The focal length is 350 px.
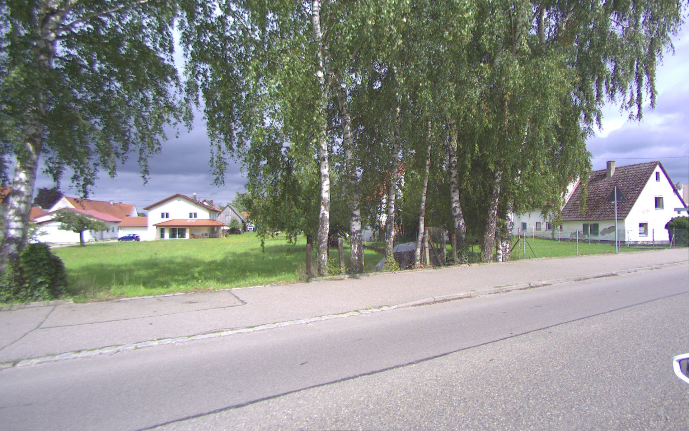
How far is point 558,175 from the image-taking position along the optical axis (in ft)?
49.0

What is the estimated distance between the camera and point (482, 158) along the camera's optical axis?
10562mm

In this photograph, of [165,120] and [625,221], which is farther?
[625,221]

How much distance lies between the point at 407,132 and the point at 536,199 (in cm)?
753

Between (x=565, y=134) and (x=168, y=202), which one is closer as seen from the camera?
(x=565, y=134)

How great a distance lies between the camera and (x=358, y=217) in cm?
997

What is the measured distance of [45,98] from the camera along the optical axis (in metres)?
6.01

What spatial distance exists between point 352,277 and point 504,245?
6.77 meters

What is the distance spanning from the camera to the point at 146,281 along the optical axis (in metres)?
12.6

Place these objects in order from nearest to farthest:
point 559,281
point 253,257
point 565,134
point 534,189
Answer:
point 559,281
point 534,189
point 565,134
point 253,257

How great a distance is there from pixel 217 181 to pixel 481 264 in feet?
26.9

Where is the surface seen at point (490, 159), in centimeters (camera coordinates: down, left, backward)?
(-181, -460, -1133)

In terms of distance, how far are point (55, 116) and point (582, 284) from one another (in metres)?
11.8

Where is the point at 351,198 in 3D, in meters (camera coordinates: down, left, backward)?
(-0.49, -0.11, -9.28)

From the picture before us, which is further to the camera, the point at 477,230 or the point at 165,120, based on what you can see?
the point at 477,230

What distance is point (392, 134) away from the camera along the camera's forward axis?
26.1 ft

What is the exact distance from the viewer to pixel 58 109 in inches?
264

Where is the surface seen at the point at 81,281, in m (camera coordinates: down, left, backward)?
(1.25, 5.47, -7.27)

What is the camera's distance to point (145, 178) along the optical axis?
9319mm

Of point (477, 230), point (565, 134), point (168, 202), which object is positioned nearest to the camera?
point (477, 230)

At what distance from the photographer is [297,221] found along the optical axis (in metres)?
27.0

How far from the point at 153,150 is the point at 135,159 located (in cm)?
211

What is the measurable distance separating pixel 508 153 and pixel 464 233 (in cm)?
300
